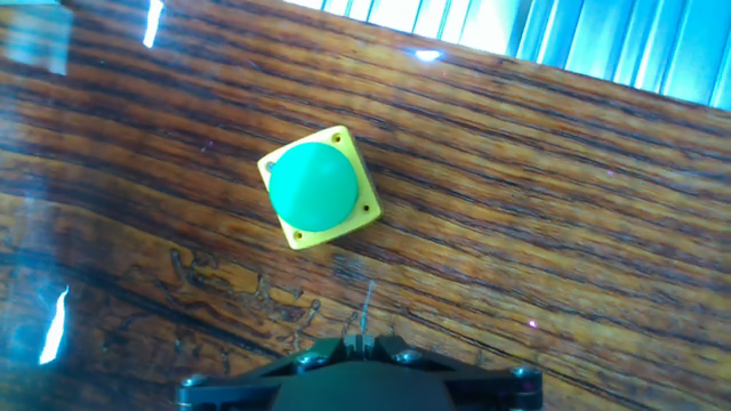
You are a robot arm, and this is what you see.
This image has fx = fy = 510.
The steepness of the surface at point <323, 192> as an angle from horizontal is 7 degrees.
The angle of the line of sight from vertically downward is 5 degrees.
